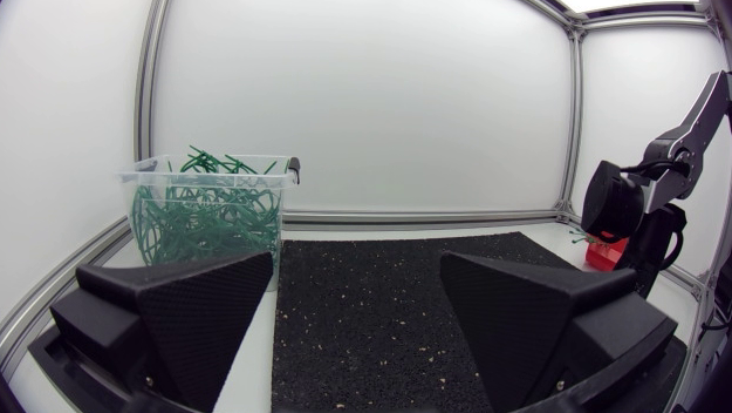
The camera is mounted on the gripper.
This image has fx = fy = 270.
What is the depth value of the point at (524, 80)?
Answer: The depth of the point at (524, 80) is 658 mm.
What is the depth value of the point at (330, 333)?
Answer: The depth of the point at (330, 333) is 282 mm.
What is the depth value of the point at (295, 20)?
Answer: The depth of the point at (295, 20) is 482 mm.
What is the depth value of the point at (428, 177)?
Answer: The depth of the point at (428, 177) is 678 mm.
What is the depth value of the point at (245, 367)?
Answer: The depth of the point at (245, 367) is 217 mm.
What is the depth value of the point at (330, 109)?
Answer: The depth of the point at (330, 109) is 571 mm.
